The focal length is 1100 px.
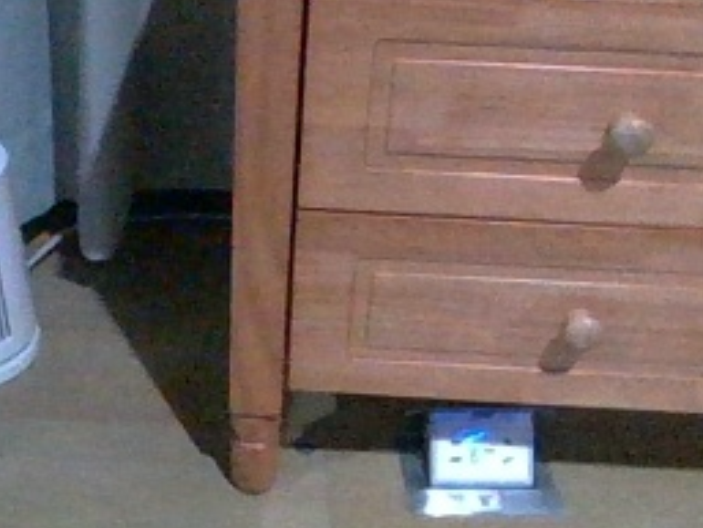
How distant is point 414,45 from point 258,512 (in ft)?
1.192

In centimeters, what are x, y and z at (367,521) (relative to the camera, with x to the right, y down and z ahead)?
(1.1, 18.6, 79.8)

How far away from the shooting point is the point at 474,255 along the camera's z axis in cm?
71.0

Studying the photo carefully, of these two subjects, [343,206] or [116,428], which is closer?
[343,206]

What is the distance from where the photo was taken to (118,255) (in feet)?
3.528

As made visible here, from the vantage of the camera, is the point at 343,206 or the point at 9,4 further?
the point at 9,4

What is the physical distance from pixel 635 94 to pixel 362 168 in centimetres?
16.5

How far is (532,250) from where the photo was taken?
2.326 ft

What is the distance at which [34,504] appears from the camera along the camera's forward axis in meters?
0.789

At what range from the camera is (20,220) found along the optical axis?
0.946 meters

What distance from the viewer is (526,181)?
2.233ft

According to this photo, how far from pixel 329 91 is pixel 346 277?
0.437 feet

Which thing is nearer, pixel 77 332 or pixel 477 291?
pixel 477 291

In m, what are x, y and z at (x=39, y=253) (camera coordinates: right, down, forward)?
(-0.293, -0.010, 1.004)

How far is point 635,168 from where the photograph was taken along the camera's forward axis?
679 millimetres

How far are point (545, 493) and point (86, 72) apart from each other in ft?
1.629

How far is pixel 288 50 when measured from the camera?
2.048ft

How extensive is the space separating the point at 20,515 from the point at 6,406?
12.9 cm

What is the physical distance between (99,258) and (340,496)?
0.335 m

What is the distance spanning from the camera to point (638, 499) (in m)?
0.834

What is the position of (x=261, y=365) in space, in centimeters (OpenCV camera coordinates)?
(-6.3, 7.0, 75.4)
